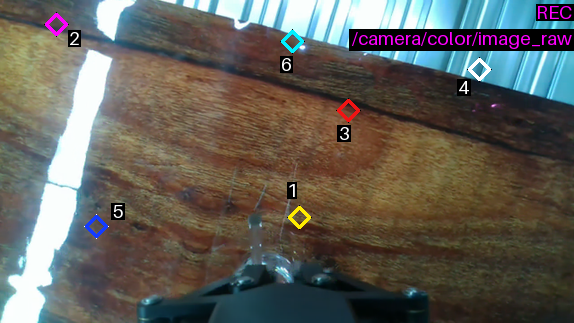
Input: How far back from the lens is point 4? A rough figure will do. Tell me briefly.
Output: 458 millimetres from the camera.
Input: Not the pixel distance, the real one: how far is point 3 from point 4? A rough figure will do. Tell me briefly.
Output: I'd say 152 millimetres.
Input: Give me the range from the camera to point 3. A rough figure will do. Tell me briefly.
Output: Close to 466 millimetres.
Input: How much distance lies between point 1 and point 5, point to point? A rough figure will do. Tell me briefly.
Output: Around 245 millimetres, point to point.
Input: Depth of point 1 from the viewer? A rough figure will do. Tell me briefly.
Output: Maybe 475 millimetres.
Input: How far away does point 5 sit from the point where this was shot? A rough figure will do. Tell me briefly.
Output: The depth is 491 millimetres.
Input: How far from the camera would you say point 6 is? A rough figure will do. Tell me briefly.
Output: Around 466 millimetres.
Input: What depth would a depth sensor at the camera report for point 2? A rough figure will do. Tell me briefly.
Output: Depth: 481 millimetres.
